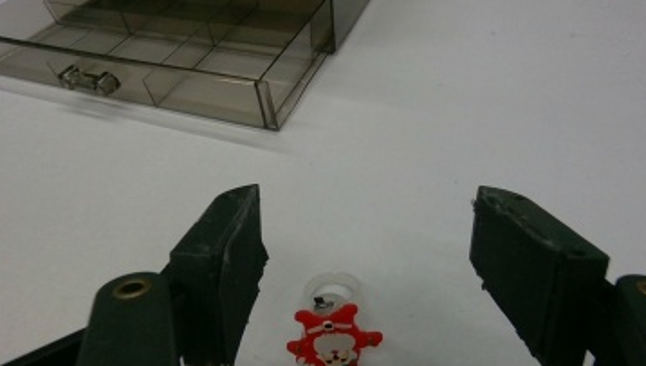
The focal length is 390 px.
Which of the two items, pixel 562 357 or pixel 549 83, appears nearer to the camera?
pixel 562 357

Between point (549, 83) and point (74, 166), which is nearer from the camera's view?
point (74, 166)

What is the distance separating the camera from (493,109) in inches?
8.17

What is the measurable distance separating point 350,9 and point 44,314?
239 mm

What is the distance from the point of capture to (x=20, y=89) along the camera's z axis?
0.254 meters

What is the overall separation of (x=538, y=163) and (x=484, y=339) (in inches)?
3.64

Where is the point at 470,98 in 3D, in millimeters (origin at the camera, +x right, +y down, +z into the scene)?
(82, -47, 216)

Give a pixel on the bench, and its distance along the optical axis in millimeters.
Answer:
[536,89], 216 millimeters

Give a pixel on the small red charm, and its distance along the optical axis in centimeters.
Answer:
[334,339], 11.2 centimeters

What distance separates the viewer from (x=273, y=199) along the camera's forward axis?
0.174 metres

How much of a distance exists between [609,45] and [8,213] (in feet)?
1.132

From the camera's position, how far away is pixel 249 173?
18.6 cm

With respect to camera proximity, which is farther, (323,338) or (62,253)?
(62,253)

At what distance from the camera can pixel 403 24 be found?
0.923 feet

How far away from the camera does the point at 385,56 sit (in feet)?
0.827

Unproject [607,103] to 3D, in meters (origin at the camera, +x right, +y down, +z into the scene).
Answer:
(0.151, -0.042, 0.204)

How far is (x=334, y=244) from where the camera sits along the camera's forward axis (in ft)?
0.510

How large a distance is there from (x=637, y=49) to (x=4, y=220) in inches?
14.05

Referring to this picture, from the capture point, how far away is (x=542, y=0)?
294 mm
